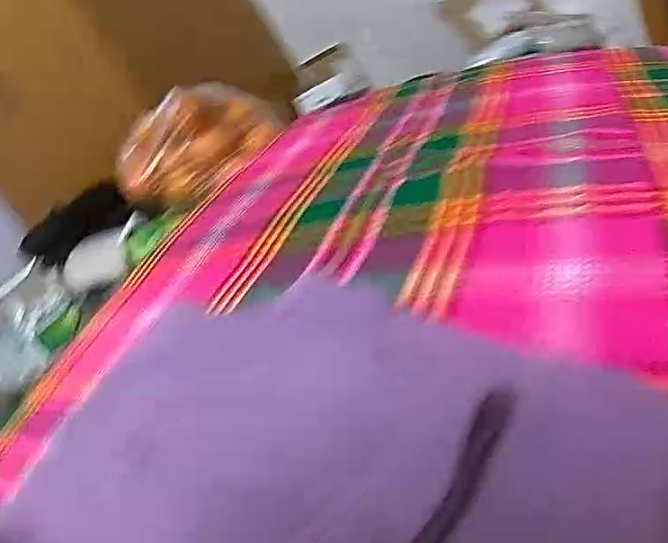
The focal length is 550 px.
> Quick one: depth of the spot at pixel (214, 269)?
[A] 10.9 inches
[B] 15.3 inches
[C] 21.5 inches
B
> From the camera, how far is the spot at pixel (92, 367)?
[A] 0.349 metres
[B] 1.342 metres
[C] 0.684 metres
A
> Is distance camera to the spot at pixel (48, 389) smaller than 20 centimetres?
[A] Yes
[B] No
B
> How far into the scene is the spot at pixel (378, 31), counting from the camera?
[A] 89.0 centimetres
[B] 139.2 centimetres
B
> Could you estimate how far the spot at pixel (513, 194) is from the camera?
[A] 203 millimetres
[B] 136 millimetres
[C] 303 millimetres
C
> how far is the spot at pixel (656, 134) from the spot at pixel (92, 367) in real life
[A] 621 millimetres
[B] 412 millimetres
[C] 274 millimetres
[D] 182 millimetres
B
